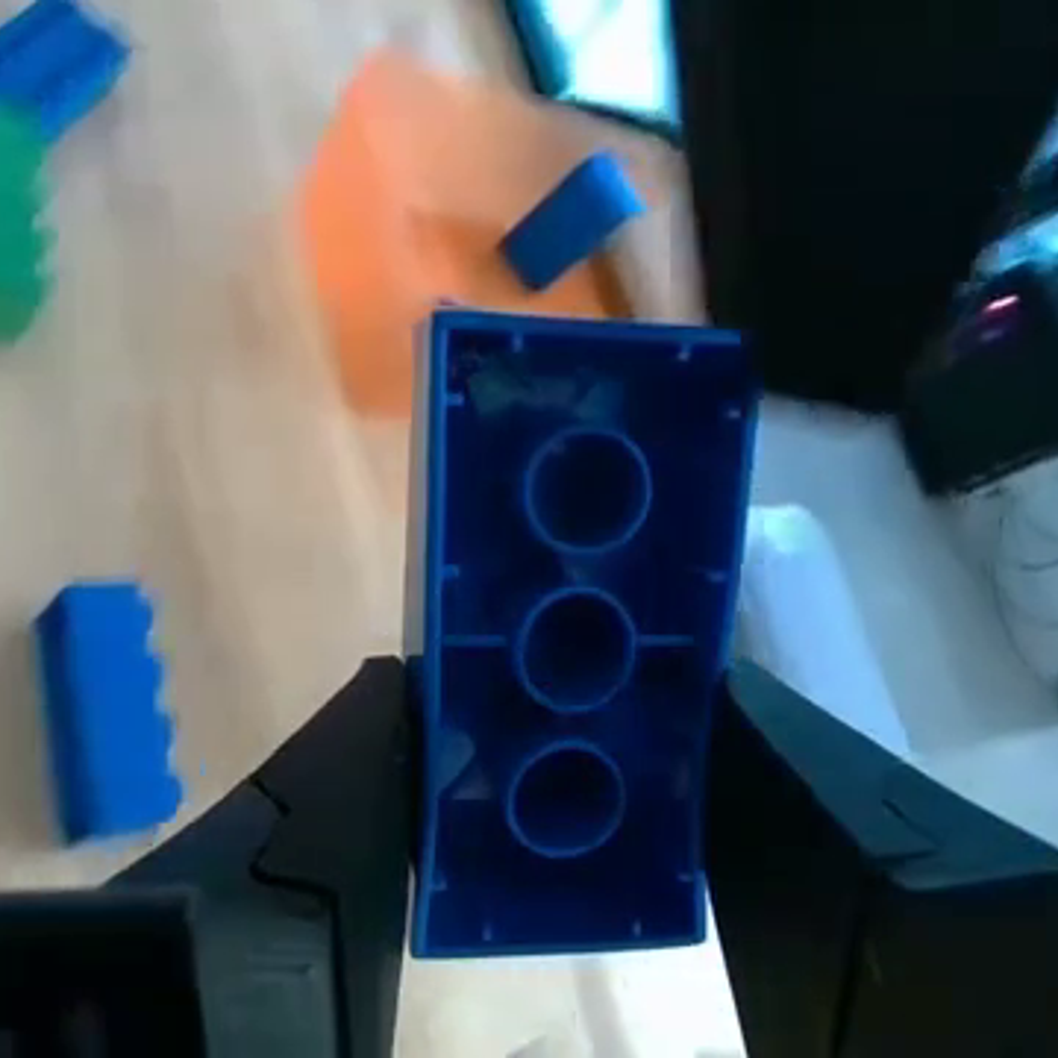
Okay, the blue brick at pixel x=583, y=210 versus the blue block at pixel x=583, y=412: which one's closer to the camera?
the blue block
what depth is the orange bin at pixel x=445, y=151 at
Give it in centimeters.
41cm
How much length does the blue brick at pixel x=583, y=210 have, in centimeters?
7cm
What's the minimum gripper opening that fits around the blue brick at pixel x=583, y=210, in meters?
0.03m
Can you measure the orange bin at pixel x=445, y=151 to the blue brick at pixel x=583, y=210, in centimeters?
7cm
